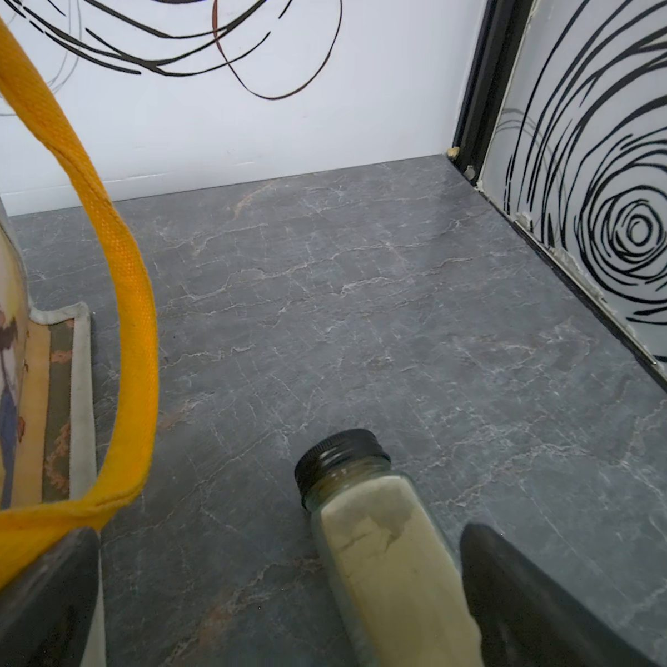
Operator: gripper axis vs the black lid: inside 51 mm? (Y/N)
Robot: Y.
Operator: offset fingertips→the small jar, gripper frame, all three axes
Roughly is fine. Reply in plain English.
Robot: 37 mm to the right, 37 mm down and 24 mm forward in the hand's frame.
Operator: Is the black lid still farther away than 110 mm along the line the tool tip is pointing? (Y/N)
Robot: N.
